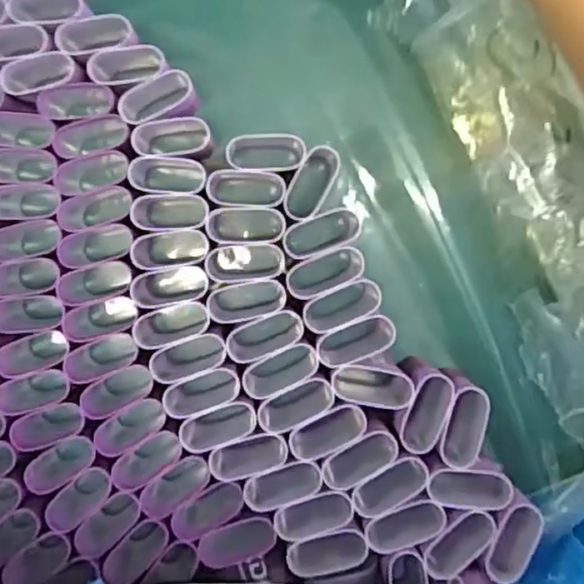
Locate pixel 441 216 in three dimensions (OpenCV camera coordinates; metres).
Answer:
(0.070, -0.039, 0.324)

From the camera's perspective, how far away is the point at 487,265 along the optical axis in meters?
0.326

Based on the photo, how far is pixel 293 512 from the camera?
1.060 feet

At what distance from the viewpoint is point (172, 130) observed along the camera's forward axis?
32.1cm

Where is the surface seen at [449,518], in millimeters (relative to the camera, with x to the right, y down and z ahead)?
(64, 93, 306)

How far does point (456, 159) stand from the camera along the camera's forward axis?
0.319 meters

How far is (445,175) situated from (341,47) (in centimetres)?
8.0

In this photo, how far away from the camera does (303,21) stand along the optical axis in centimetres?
31.2

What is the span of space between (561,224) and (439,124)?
0.070 meters

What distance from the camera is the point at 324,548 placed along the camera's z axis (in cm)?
31.3

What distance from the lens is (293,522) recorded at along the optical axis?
322 millimetres

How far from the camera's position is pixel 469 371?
1.094 feet

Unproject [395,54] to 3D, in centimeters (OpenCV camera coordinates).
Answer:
(4.9, -11.5, 30.8)

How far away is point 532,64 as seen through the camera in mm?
305

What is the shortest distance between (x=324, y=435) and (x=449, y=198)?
0.130 metres

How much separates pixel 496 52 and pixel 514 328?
0.129m
